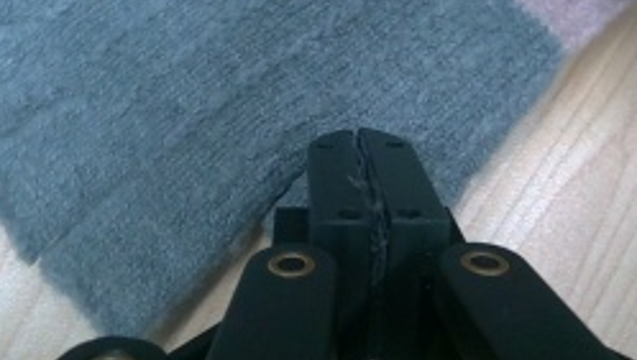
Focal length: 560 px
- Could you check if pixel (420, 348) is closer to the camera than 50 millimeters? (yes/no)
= no
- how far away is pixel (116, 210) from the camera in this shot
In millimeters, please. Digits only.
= 110
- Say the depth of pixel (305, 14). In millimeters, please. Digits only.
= 116
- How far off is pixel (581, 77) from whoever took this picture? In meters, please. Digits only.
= 0.121
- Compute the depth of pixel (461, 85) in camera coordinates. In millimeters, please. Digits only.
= 117
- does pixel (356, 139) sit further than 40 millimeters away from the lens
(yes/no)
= yes
